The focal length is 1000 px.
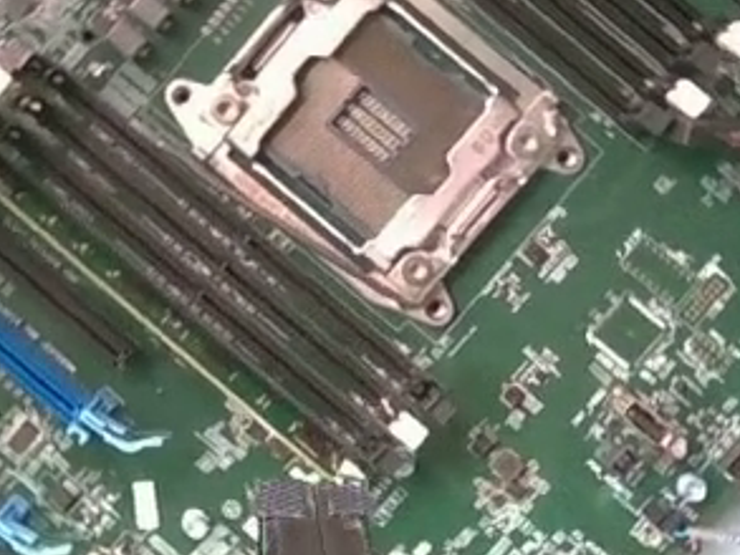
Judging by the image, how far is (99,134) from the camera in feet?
0.915

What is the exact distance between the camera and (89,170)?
0.917ft

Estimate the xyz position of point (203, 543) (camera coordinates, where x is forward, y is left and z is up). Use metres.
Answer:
(0.293, 0.049, -0.078)

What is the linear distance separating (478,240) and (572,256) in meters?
0.027

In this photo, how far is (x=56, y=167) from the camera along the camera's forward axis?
10.86 inches

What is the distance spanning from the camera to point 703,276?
11.47 inches

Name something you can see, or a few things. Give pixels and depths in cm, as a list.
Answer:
- empty silver processor socket (380, 122): 28.1 cm
- green motherboard (640, 324): 29.2 cm

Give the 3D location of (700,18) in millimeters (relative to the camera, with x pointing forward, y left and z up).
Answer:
(279, -90, 71)

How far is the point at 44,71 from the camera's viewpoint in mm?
268

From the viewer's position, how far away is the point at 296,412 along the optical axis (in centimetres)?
28.8

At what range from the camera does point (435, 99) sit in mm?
280

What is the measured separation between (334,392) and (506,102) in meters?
0.095

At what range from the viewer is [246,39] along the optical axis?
27.9cm

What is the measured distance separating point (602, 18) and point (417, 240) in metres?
0.081

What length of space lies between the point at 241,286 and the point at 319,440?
0.050 meters
